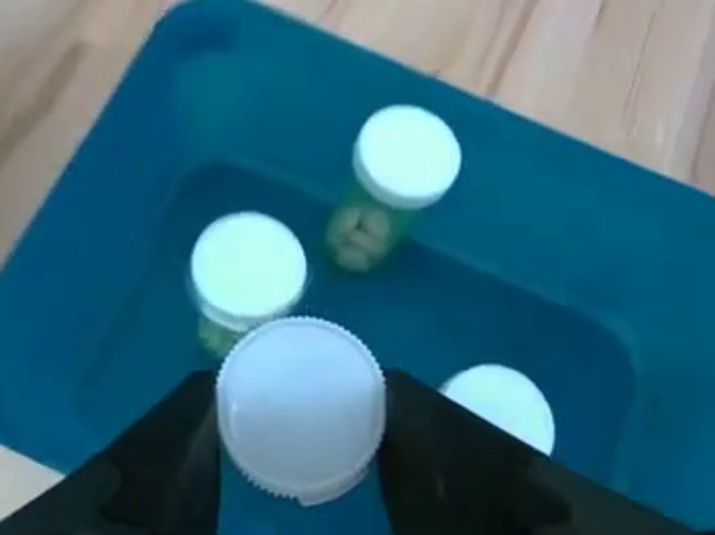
I'd like to know which is nearer the camera: pixel (x=74, y=184) or pixel (x=620, y=259). Reply in plain English.

The nearer to the camera, of pixel (x=74, y=184) and pixel (x=620, y=259), is pixel (x=74, y=184).

I'd like to know which is nearer the camera: pixel (x=461, y=202) or pixel (x=17, y=375). Reply in plain English.

The nearer to the camera, of pixel (x=461, y=202) and pixel (x=17, y=375), is pixel (x=17, y=375).

I'd like to know which is nearer the camera: pixel (x=475, y=151) or pixel (x=56, y=232). Reply in plain English.

The nearer to the camera, of pixel (x=475, y=151) and pixel (x=56, y=232), is pixel (x=56, y=232).

I want to know how far pixel (x=304, y=228) is from the camera. Reply in plain English.

In camera coordinates, pixel (x=304, y=228) has a depth of 8.9 in.

Measure pixel (x=74, y=184) to pixel (x=461, y=202), straight line. Reply in plain English.

Straight-line distance, pixel (x=74, y=184) to pixel (x=461, y=202): 4.6 in.

Find the distance between pixel (x=17, y=375) and pixel (x=56, y=232). Reply in plain English.

Pixel (x=56, y=232) lies at a distance from pixel (x=17, y=375) of about 1.4 in.

